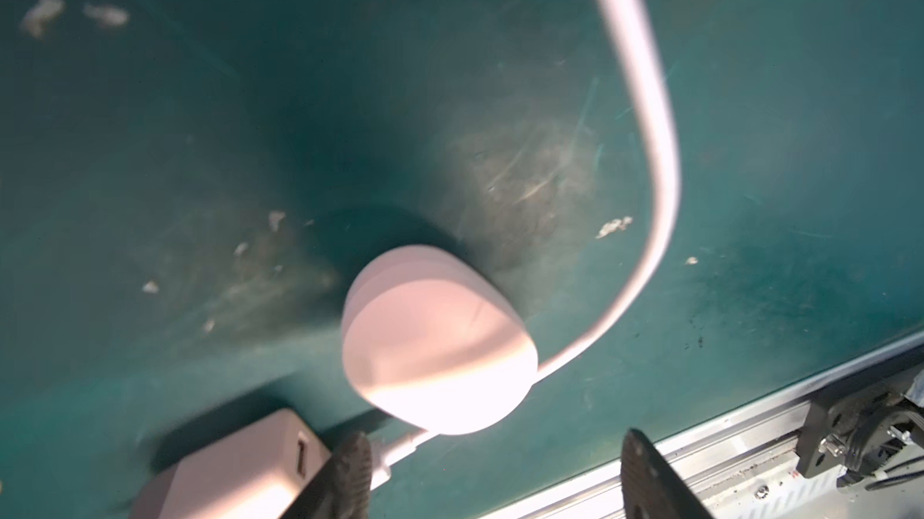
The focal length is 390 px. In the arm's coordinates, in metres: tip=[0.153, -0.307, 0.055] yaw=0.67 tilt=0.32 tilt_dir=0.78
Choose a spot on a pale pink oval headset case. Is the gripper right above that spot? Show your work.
Pale pink oval headset case: pixel (436, 339)
Where the gripper would land: (480, 397)
Error right in the image: about -0.010 m
Error up in the image: about 0.017 m
Image right, in the arm's axes = (cos(yaw), sin(yaw)) = (cos(0.67), sin(0.67)) = (0.784, 0.621)
Image up, in the arm's axes = (-sin(yaw), cos(yaw)) = (-0.621, 0.784)
Move = error right * image right + error up * image up = -0.010 * (0.784, 0.621) + 0.017 * (-0.621, 0.784) = (-0.018, 0.007) m
New position = tip + move = (0.153, -0.307) + (-0.018, 0.007) = (0.135, -0.300) m
Length of the move = sqrt((-0.018)^2 + 0.007^2) = 0.019 m
Lined up (within 0.02 m)? 0.019 < 0.02, so yes
